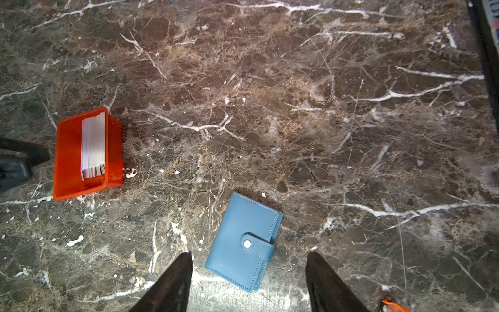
The TCP must translate sideways to align with the credit cards @ (93, 145), by 24.5 centimetres to the left.
